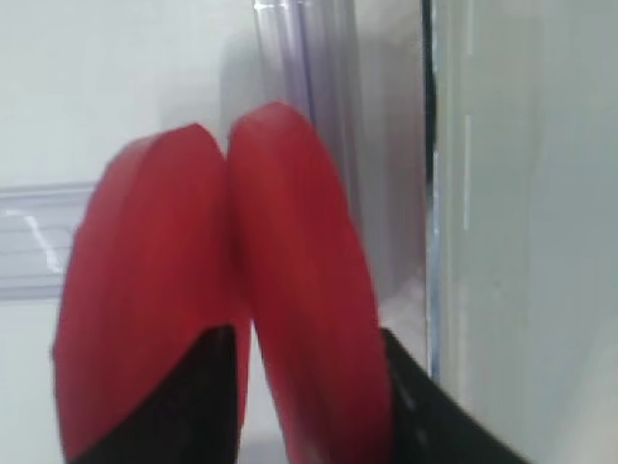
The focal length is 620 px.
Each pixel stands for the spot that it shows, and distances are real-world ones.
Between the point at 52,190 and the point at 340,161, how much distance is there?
7.8cm

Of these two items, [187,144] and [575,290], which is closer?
[187,144]

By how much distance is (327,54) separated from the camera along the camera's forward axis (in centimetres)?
14.2

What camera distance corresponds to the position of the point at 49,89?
152 millimetres

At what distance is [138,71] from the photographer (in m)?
0.15

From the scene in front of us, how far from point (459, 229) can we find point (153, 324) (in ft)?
0.30

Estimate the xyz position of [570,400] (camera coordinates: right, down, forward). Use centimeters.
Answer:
(7.5, 4.8, 18.5)

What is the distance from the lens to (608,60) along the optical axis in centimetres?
13.7

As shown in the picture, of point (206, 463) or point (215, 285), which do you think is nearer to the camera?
point (206, 463)

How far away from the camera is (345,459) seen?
0.09 metres

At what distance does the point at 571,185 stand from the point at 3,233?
152 mm

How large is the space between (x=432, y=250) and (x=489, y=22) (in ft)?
0.19

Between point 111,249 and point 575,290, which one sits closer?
point 111,249

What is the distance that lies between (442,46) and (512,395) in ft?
0.34

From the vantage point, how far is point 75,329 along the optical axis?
0.09 metres

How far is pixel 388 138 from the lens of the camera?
15.1 cm

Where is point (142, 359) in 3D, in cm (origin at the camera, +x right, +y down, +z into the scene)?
(-2.5, 1.9, 9.5)

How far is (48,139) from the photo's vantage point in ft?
0.52

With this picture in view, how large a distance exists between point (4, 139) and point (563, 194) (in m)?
0.14

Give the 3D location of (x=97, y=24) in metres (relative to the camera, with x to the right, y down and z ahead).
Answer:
(-0.049, -0.049, 0.143)

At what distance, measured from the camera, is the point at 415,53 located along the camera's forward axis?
0.459 feet

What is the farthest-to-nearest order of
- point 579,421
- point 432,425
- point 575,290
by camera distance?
point 579,421 → point 575,290 → point 432,425

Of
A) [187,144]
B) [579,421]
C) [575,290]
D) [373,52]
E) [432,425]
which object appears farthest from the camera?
[579,421]
